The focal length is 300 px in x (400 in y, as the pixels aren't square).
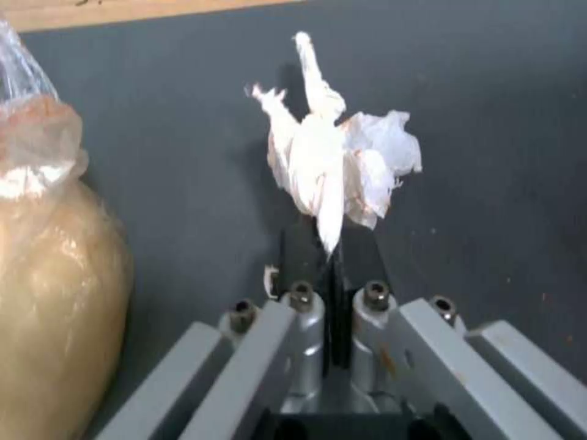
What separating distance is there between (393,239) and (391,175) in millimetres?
20

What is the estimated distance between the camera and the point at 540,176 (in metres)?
0.137

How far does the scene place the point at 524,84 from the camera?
161 millimetres

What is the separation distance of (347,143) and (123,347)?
100 mm

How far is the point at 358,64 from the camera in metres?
0.164

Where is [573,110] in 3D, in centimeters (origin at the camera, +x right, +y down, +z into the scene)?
(14.6, -4.0, 15.4)

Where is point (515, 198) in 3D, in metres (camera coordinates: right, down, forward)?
(0.099, -0.005, 0.132)

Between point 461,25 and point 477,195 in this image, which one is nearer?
point 477,195

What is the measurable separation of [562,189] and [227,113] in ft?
0.520

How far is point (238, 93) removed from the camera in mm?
152

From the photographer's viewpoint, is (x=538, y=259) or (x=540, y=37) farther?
(x=540, y=37)

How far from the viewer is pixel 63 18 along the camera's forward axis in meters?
0.174

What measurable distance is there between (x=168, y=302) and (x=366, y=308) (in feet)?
0.234

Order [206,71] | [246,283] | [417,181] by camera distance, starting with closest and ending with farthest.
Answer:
[246,283] → [417,181] → [206,71]

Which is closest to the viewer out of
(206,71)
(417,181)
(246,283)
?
(246,283)

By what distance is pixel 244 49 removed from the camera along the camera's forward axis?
16.6 centimetres

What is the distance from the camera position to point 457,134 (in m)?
0.146

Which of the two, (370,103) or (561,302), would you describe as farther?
(370,103)

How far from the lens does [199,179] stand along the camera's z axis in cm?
13.1

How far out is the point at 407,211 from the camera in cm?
12.8

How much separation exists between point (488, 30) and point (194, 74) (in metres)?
0.173

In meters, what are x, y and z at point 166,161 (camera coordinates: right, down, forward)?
(-0.057, -0.018, 0.135)

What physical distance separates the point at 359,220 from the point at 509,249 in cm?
6.4
